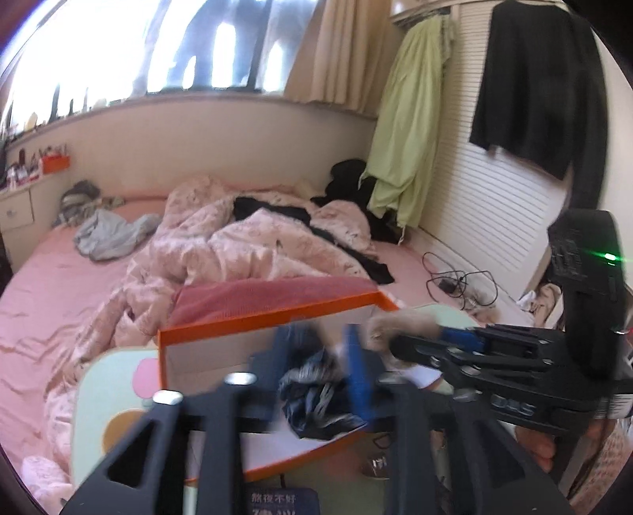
### Is the distance from the camera to the point at (286, 116) greater than the distance to the point at (268, 325)? True or false?
true

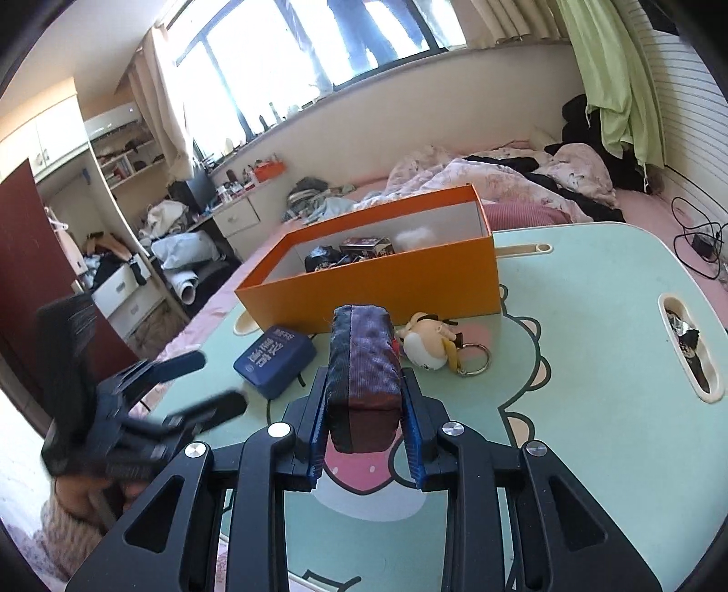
### Is the distance from the camera to the point at (253, 327) greater than the distance to the point at (230, 262)? True or false?
false

